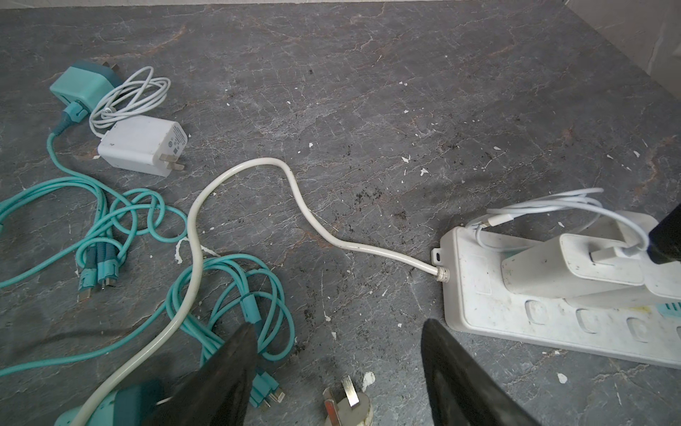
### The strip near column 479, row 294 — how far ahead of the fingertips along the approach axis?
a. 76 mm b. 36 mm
a. 76 mm

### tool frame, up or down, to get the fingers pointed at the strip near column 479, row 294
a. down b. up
a. down

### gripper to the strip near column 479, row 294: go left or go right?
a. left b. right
b. right

